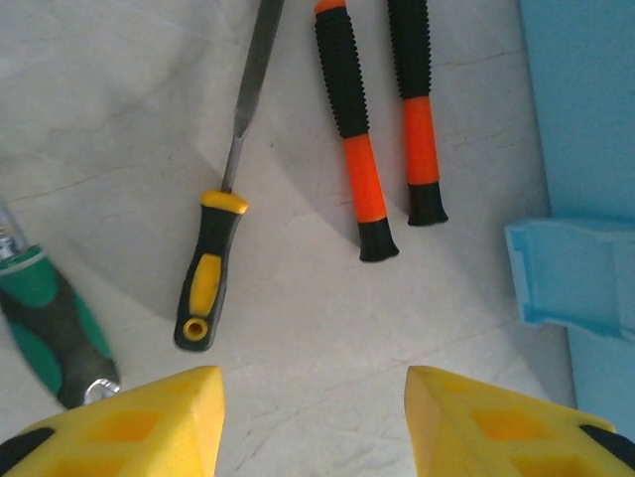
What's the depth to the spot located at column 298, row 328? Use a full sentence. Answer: The spot located at column 298, row 328 is at a depth of 16.5 centimeters.
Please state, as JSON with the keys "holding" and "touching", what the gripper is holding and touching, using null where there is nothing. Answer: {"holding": null, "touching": null}
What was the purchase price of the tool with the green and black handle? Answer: The purchase price of that tool cannot be determined from the photo.
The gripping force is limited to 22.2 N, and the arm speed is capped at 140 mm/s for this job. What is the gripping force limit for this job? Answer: 22.2 N
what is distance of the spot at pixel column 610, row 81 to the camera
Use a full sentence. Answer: The spot at pixel column 610, row 81 is at a depth of 12.2 centimeters.
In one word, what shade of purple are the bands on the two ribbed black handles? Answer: Orange
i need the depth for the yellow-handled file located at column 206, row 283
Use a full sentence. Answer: The camera depth at the yellow-handled file located at column 206, row 283 is 13.9 centimeters.
